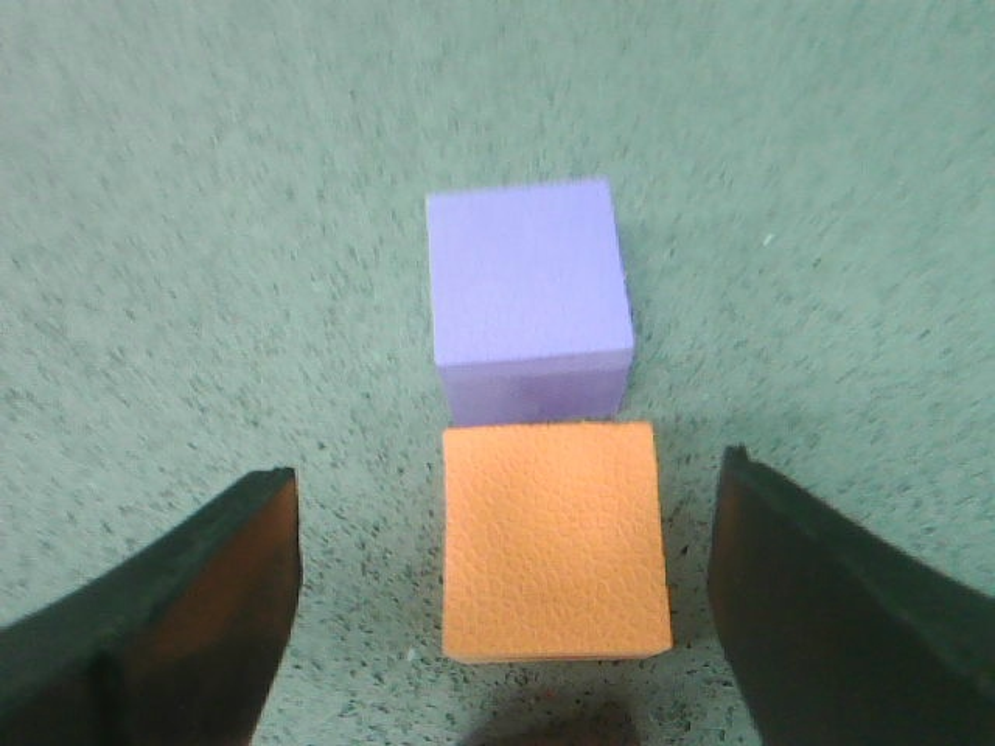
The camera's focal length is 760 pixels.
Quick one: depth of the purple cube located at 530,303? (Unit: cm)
~23.5 cm
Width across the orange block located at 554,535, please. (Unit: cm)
~5.7 cm
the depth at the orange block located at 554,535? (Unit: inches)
~8.0 in
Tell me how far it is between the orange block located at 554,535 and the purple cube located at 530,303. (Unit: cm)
~7.1 cm
